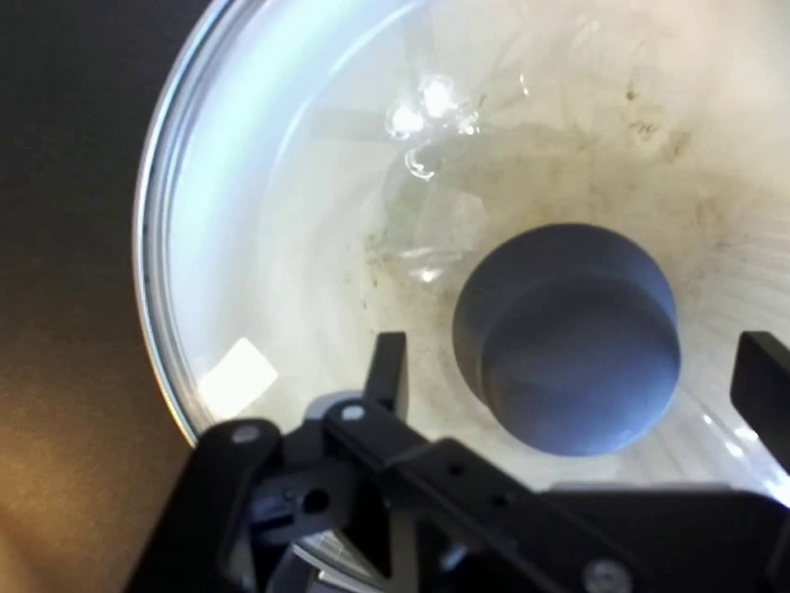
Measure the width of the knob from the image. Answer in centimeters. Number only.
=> 6.1
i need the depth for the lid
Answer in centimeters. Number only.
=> 25.8
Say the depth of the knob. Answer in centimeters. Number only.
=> 15.5
